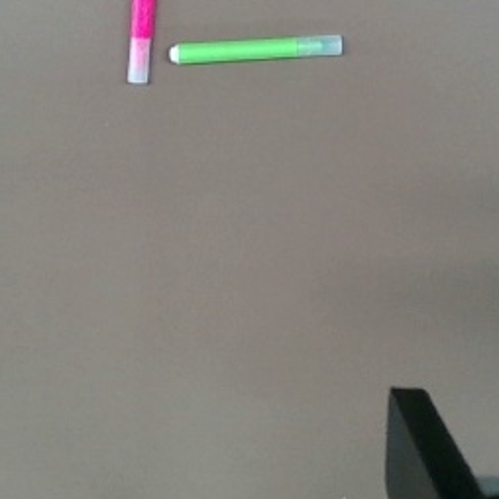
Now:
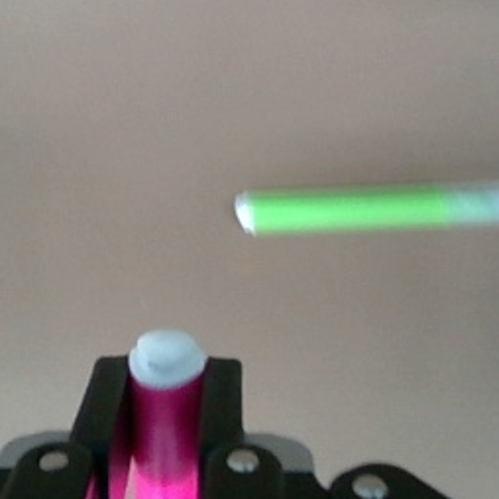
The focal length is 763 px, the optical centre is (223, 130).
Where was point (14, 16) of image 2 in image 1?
out of view
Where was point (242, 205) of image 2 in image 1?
[174, 50]
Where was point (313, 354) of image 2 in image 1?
[218, 158]
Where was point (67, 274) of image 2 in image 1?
[56, 99]
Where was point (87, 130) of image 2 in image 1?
out of view
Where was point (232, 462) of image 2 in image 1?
on the gripper
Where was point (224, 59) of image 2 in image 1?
out of view
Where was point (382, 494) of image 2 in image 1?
on the gripper
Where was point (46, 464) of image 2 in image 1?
on the gripper
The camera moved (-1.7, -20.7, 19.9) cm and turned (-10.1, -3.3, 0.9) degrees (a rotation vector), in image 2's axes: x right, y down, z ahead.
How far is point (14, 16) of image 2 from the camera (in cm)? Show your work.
In image 1: out of view, so can't triangulate
Estimated depth ~ 35.7 cm
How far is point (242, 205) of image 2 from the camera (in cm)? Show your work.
In image 1: (174, 50)
Lens distortion: small
With the camera's turn undone = (174, 50) rotated by (10.1, 3.3, -0.9) degrees = (215, -89)
Shift in y = -89 - 205 = -294 px
Pixels from centre = -89 - 130 = -219 px
Depth = (focal length * move down - pixels from centre * move ahead) / shift = (763 * (-20.7) - (-219) * 19.9) / (-294) = (-15794.1 - (-4358.1)) / (-294) = -11436 / (-294) = 38.9 cm
